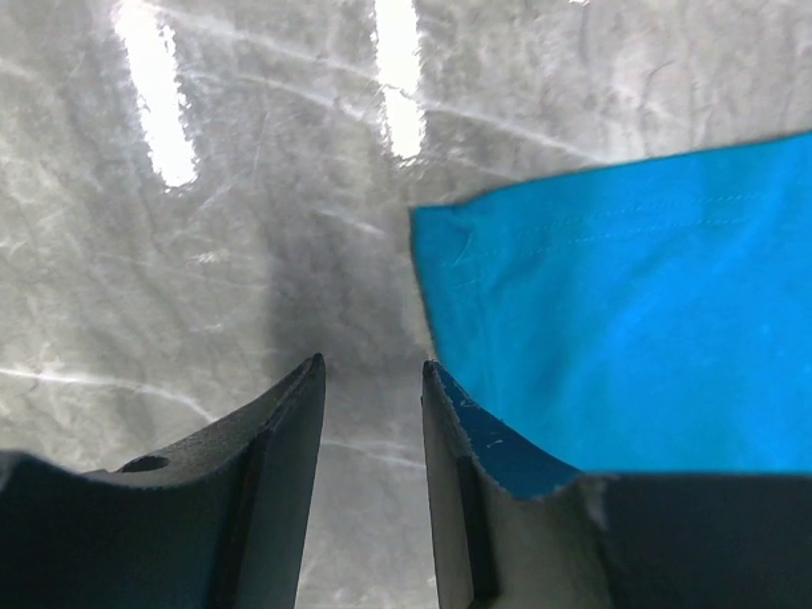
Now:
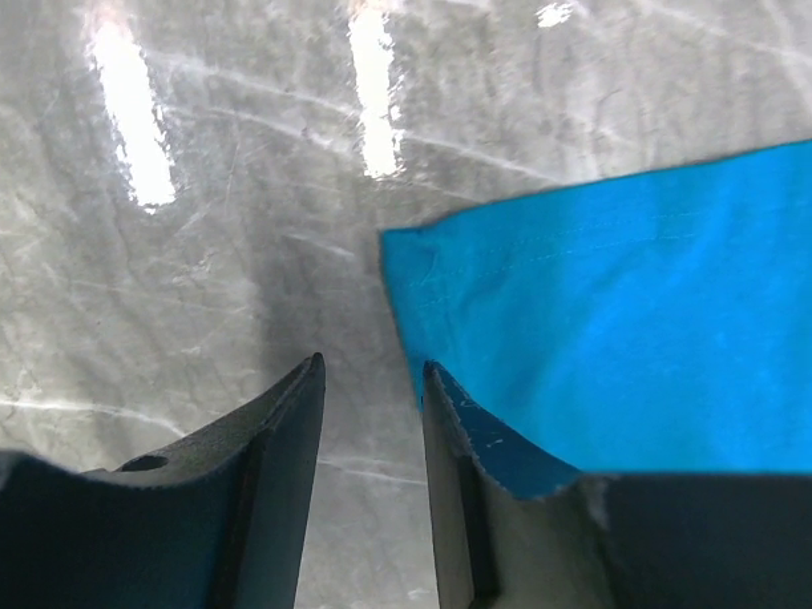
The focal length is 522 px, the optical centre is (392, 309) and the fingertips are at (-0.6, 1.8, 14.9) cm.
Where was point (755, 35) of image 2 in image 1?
out of view
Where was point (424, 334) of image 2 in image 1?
[454, 316]
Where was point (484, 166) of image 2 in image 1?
[523, 142]
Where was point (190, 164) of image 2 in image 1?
[218, 133]
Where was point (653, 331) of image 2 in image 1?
[692, 322]
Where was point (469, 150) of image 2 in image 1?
[508, 125]
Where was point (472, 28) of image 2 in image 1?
out of view
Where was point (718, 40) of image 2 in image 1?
[781, 9]
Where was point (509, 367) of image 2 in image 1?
[540, 354]
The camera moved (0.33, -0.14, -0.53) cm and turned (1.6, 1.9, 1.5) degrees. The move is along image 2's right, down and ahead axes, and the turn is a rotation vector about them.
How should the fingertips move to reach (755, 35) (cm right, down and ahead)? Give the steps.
In image 1: out of view, so can't triangulate
Estimated depth ~ 14.7 cm
Right of the camera ~ 10.4 cm
Down from the camera ~ -7.8 cm
Offset = (right, down, depth) - fingertips = (10.4, -7.8, 14.7) - (-0.6, 1.8, 14.9) = (11.0, -9.6, -0.2) cm
Between the fingers? no
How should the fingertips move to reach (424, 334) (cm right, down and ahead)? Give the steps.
In image 1: (454, 316)
Lens distortion: small
Corrected for the turn = (454, 316) rotated by (-1.6, -1.9, -1.5) degrees = (437, 329)
Disparity in x = 437 - 424 = 13 px
Pixels from centre = 437 - 392 = 45 px
Depth = (focal length * move right - pixels from centre * move ahead) / disparity = (522 * 0.33 - 45 * (-0.53)) / 13 = (172.26 - (-23.85)) / 13 = 196.11 / 13 = 15.1 cm
Right of the camera = (x - centre x) * depth / focal length = (424 - 392) * 15.1 / 522 = 0.9 cm
Down from the camera = (y - centre y) * depth / focal length = (334 - 309) * 15.1 / 522 = 0.7 cm
Offset = (right, down, depth) - fingertips = (0.9, 0.7, 15.1) - (-0.6, 1.8, 14.9) = (1.5, -1.1, 0.2) cm
Between the fingers? maybe
